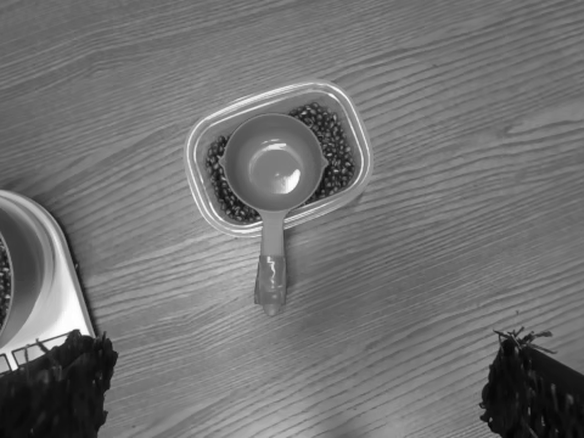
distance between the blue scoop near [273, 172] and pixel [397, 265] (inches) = 6.4
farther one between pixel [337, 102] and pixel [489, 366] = pixel [489, 366]
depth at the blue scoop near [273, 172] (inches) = 14.9
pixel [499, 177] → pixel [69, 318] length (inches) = 18.2
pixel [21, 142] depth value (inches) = 16.4
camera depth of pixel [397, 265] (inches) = 16.2
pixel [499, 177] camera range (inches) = 16.3
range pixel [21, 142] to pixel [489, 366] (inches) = 21.4
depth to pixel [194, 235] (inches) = 16.2
